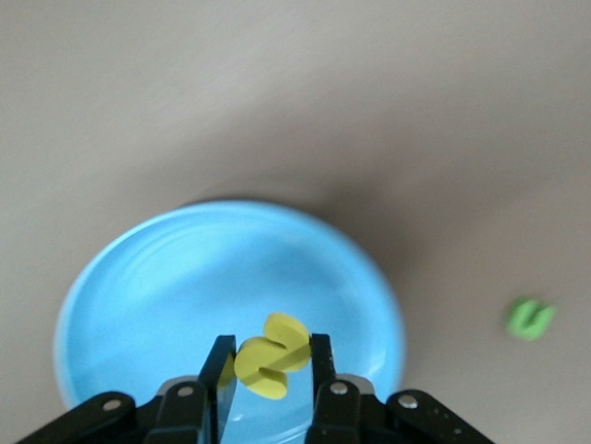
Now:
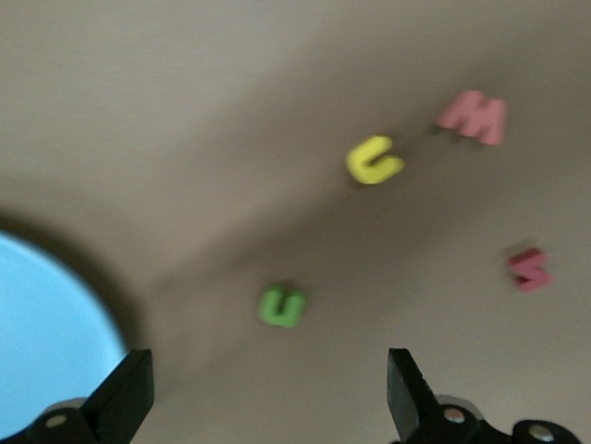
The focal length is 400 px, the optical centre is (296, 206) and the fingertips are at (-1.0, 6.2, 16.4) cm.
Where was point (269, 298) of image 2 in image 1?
[525, 307]
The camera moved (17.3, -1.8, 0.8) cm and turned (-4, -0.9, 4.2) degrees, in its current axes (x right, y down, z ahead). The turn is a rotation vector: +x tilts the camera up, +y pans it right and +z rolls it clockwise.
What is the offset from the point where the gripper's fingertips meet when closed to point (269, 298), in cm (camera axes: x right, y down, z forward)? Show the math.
Match in image 1: (525, 307)
Lens distortion: small
Corrected for the turn = (525, 307) rotated by (4, 0.9, -4.2) degrees = (536, 261)
Parallax in x = 536 − 269 = 267 px
Pixels from centre = 536 − 296 = 240 px
Depth = (focal length × move right − pixels from centre × move ahead) / parallax = (400 × 17.3 − 240 × 0.8) / 267 = (6920 − 192) / 267 = 6728 / 267 = 25.2 cm
Right of the camera = (x − centre x) × depth / focal length = (269 − 296) × 25.2 / 400 = -1.7 cm
Down from the camera = (y − centre y) × depth / focal length = (298 − 206) × 25.2 / 400 = 5.8 cm
Offset = (right, down, depth) − fingertips = (-1.7, 5.8, 25.2) − (-1.0, 6.2, 16.4) = (-0.7, -0.4, 8.8) cm
Would the fingertips close on that exact spot? no
